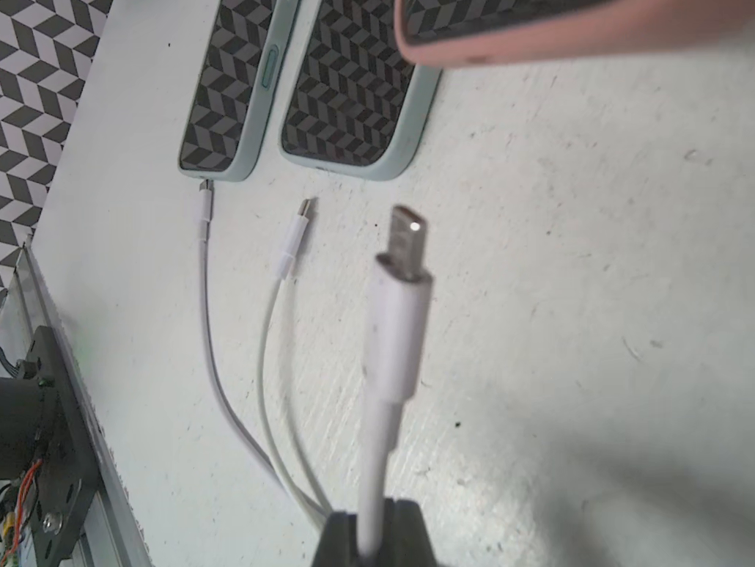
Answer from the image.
> Tell me how far the end effector's fingertips are from the phone at x=226, y=125.
0.186 metres
